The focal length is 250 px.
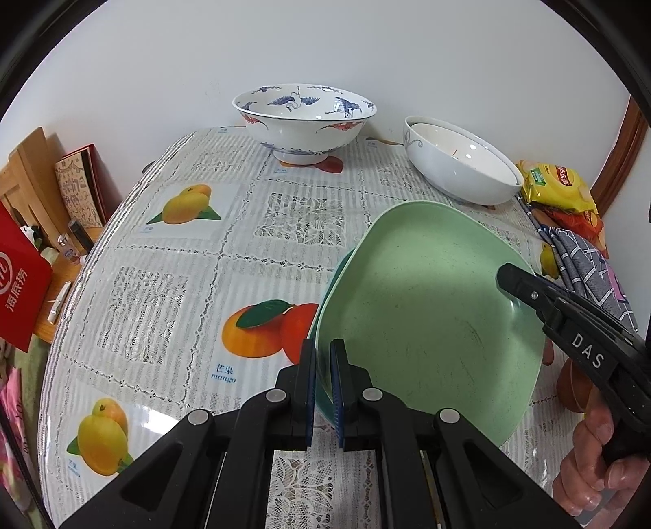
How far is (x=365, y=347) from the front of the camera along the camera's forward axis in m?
0.134

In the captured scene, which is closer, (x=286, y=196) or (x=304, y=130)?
(x=304, y=130)

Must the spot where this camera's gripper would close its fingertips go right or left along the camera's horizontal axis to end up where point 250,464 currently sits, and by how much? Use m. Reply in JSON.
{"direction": "left", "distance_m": 0.017}

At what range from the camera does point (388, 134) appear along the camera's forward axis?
14.46 inches

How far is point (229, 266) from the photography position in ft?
0.641

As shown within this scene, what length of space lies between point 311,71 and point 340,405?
0.425 metres

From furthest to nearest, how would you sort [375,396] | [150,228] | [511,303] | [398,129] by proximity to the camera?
[398,129]
[150,228]
[511,303]
[375,396]

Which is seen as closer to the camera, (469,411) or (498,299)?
(469,411)

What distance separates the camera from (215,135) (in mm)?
333

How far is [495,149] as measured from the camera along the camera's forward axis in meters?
0.302

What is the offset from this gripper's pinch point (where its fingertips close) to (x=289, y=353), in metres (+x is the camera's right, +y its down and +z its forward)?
(-0.022, 0.012, 0.033)

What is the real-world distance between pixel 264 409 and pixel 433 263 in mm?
136

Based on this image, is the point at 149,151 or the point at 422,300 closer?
the point at 422,300

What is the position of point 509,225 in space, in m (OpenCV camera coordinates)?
(0.274, -0.084, 0.283)

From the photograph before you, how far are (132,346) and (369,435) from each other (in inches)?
7.05

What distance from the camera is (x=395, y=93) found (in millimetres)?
307

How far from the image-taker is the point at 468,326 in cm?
14.3

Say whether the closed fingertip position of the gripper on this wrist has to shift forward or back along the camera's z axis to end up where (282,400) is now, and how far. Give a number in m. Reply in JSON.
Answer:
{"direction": "back", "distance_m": 0.057}

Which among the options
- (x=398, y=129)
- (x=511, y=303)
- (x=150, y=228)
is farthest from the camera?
(x=398, y=129)

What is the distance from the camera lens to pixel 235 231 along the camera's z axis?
0.710 feet

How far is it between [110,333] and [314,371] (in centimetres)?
17.9

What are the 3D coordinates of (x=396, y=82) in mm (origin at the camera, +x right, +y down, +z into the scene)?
(119, -320, 292)

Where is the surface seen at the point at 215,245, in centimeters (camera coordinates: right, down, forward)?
(-9.3, -3.3, 20.6)

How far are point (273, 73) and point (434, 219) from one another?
352mm

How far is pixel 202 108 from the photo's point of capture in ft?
1.057

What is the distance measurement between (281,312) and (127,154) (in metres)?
0.530

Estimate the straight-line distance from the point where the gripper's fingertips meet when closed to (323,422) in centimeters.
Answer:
5.3
